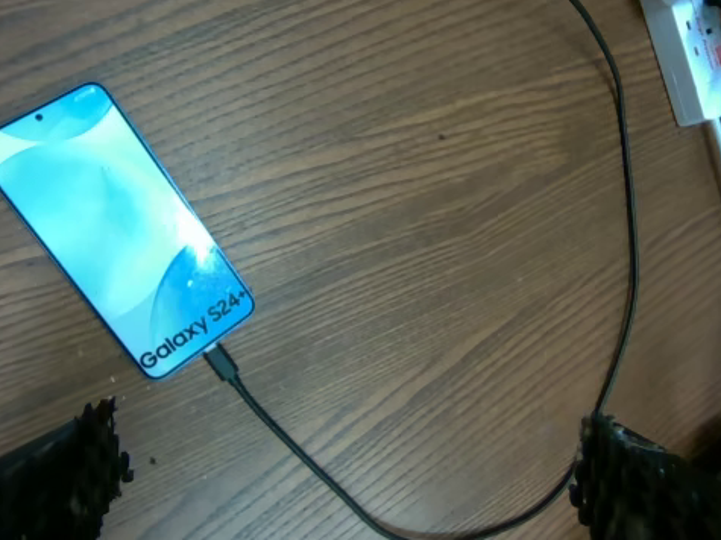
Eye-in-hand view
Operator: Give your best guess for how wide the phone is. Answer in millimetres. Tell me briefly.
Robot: Looks like 75 mm.
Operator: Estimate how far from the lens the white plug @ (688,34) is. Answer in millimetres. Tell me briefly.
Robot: Roughly 409 mm.
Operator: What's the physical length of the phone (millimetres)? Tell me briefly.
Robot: About 156 mm, I think.
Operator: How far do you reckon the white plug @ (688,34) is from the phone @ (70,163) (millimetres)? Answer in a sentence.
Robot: It's about 478 mm.
